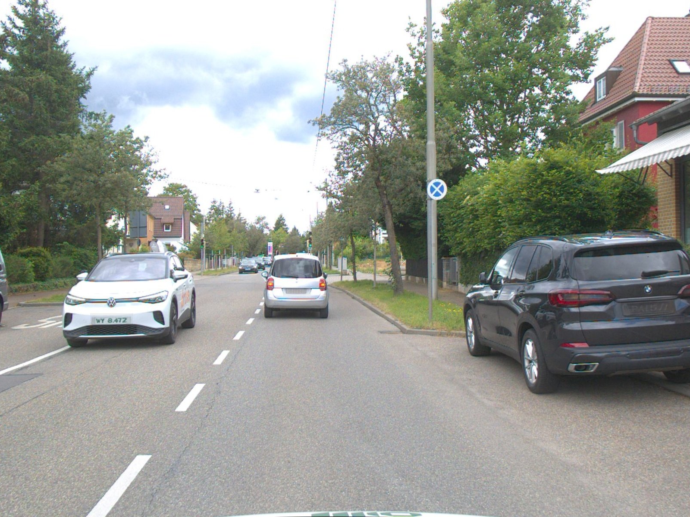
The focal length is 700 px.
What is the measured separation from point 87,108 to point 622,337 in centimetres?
3585

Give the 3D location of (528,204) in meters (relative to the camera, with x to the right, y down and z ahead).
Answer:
(4.62, -1.30, 17.62)

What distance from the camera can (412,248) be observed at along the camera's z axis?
120 ft

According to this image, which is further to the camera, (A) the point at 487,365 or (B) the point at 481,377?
(A) the point at 487,365

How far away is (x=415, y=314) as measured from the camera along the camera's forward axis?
1640cm

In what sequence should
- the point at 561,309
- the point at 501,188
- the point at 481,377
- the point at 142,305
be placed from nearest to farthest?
the point at 561,309 < the point at 481,377 < the point at 142,305 < the point at 501,188

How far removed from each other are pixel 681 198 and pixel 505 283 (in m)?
8.97

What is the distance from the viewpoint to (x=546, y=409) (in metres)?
7.35

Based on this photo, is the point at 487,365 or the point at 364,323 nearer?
the point at 487,365

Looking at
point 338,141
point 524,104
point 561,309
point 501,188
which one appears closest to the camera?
point 561,309

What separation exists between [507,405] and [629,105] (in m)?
26.6

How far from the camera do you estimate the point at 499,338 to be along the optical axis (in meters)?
11.5

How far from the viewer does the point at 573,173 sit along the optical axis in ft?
57.0

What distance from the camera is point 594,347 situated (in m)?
7.32

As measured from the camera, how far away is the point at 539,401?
771 centimetres

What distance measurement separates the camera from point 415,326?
48.1ft

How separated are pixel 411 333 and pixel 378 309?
5.84 meters

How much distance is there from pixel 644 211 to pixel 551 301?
46.7 feet

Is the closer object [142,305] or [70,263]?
[142,305]

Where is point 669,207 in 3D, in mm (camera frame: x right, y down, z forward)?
(7682, -1168, 16679)

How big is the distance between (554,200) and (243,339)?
27.7 ft

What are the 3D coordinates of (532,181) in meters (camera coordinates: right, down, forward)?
(4.74, -1.85, 17.69)

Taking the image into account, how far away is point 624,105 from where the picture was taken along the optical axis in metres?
30.6
